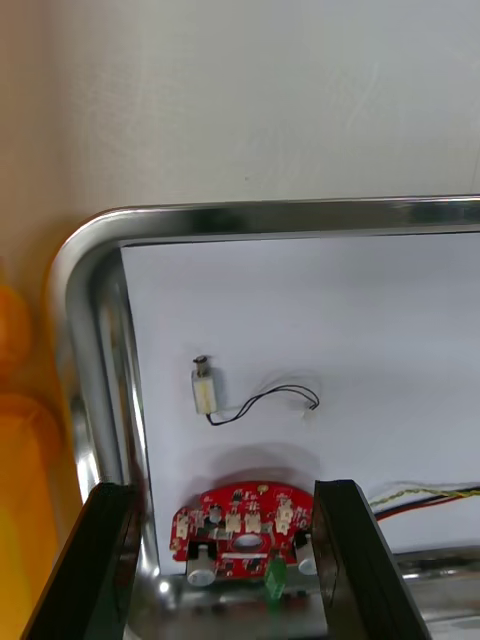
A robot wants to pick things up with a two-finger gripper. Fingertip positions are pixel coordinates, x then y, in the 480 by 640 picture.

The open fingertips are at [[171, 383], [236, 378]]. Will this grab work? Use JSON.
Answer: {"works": true}

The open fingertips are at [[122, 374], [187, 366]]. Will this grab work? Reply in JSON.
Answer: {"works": false, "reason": "finger_hits_object"}

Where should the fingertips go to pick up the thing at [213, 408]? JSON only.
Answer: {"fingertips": [[170, 387], [234, 377]]}

